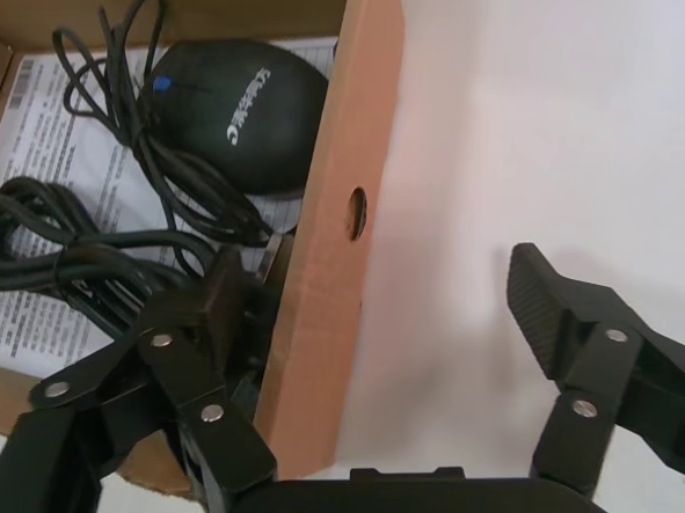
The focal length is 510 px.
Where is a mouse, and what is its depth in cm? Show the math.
Pixel: (232, 90)
Edge pixels: (215, 168), (246, 40)
Span in pixels = √((246 − 215)² + (168 − 40)²) = 132 px
Actual span ≈ 5.1 cm
Depth = focal length × actual span ÷ span in pixels = 510 × 5.1 ÷ 132 = 19.7 cm
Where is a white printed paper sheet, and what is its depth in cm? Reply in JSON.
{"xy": [16, 330], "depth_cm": 23.6}
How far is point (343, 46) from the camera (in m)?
0.151
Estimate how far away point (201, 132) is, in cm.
18.3
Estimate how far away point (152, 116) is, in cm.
19.6
